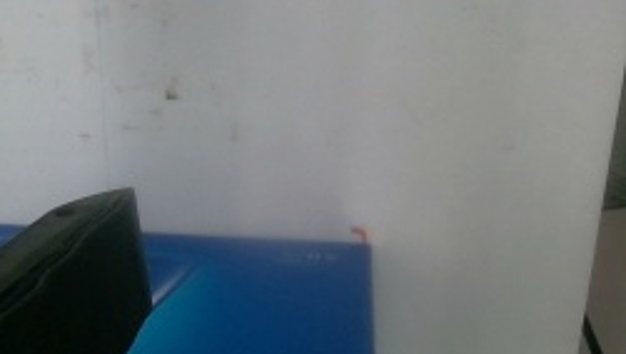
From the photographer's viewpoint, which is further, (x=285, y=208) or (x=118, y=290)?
(x=285, y=208)

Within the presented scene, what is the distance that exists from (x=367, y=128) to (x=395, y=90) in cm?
2.7

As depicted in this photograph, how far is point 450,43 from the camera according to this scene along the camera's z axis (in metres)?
0.300

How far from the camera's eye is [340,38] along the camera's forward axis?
305 mm

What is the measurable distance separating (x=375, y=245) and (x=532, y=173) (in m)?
0.104

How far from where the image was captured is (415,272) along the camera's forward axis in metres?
0.332

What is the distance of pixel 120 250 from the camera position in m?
0.088

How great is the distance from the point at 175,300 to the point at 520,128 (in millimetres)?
209

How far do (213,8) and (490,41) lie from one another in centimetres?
15.5

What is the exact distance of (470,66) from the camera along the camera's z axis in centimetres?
30.2

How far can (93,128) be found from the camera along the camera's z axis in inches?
12.95

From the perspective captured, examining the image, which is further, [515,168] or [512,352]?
[512,352]

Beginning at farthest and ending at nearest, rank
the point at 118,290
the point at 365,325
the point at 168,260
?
the point at 168,260
the point at 365,325
the point at 118,290

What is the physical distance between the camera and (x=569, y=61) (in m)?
0.296

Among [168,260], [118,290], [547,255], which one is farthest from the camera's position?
[547,255]

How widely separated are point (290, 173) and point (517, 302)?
16.4 cm

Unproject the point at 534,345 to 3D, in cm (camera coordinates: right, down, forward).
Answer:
(14.4, 10.9, 33.6)

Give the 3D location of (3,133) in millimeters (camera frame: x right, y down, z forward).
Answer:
(-181, -26, 334)

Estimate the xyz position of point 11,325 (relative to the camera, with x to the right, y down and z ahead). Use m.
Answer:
(-0.034, 0.017, 0.063)

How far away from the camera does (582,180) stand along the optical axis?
1.020 feet

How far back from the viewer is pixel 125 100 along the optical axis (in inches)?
12.73

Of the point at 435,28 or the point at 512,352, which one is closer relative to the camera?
the point at 435,28

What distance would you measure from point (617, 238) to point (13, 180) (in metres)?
0.975
